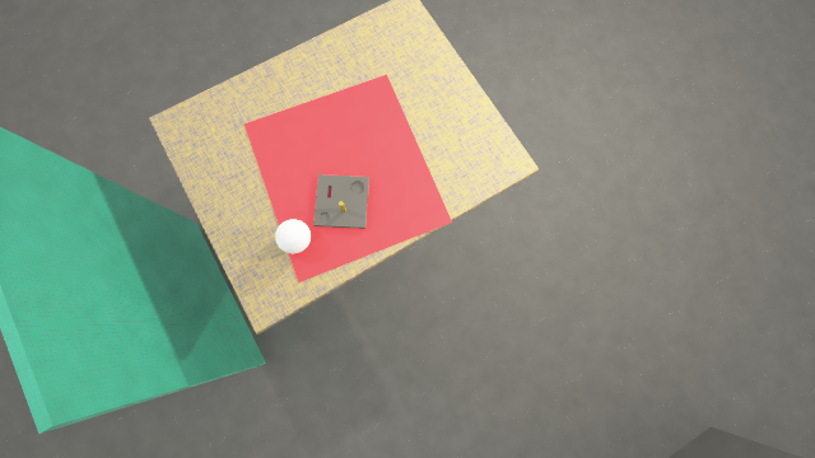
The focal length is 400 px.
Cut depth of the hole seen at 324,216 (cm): 0.4
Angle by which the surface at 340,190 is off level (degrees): 0
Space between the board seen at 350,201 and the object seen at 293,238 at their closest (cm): 1.6
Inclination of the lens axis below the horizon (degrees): 77
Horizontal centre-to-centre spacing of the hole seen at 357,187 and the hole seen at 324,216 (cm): 9.9
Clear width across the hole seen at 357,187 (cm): 3.2
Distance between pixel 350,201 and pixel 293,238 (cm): 15.6
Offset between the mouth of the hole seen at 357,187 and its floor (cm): 0.6
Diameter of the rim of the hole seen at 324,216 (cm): 2.2
